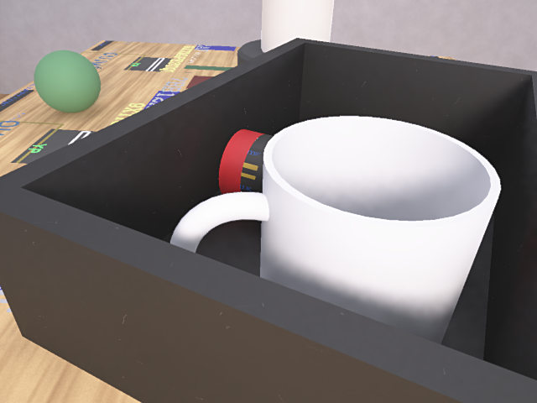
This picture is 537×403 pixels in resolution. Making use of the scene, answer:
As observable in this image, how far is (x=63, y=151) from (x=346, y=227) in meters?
0.125

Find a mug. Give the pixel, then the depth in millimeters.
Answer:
(357,248), 126 millimeters

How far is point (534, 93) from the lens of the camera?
0.865ft

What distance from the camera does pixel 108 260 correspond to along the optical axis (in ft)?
0.409

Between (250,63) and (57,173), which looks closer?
(57,173)

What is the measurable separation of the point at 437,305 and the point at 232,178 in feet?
0.470

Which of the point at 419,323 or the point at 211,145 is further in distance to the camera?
the point at 211,145

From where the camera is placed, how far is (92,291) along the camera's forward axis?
0.139m

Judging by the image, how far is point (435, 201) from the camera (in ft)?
0.605

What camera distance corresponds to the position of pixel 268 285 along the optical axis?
11.6 cm

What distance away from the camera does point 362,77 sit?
1.158 feet

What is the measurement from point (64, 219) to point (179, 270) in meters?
0.047

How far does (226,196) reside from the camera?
0.148m

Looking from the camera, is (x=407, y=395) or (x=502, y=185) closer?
(x=407, y=395)

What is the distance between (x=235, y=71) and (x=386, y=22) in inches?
93.47

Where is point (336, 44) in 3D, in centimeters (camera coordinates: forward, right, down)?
(35.7, 5.8, -13.2)

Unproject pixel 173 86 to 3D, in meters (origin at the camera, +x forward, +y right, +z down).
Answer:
(0.481, -0.109, -0.131)

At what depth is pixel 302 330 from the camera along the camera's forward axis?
0.103 m
